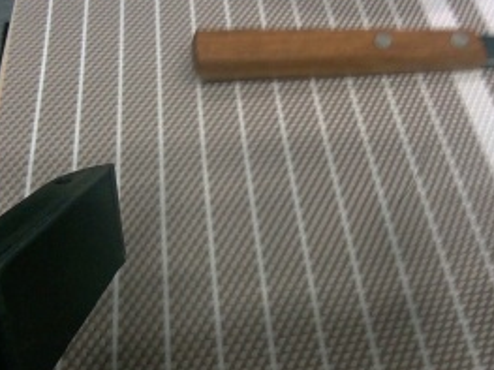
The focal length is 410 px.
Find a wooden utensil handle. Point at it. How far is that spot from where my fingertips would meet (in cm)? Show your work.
Where the fingertips would meet: at (318, 194), depth ≈ 11.4 cm
Wooden utensil handle: at (248, 53), depth ≈ 13.0 cm
Forward = object depth - fingertip depth = 13.0 - 11.4 = 1.6 cm
Right of the fingertips ≈ -2.1 cm
Down from the fingertips ≈ -4.4 cm
Straight-line distance = √(forward² + right² + down²) = √(1.6² + (-2.1)² + (-4.4)²) = 5.1 cm
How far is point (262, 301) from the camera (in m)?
0.108
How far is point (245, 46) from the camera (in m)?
0.131
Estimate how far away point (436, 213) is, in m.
0.122
